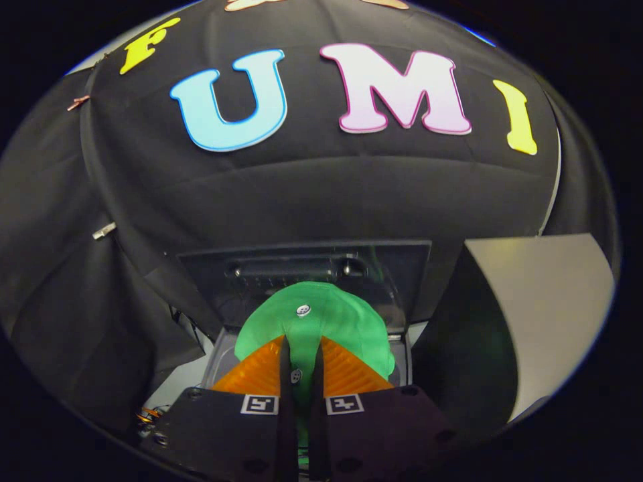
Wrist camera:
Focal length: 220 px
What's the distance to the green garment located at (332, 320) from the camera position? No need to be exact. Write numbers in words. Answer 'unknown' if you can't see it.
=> Fourteen centimetres.
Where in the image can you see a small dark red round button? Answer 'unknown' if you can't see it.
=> unknown
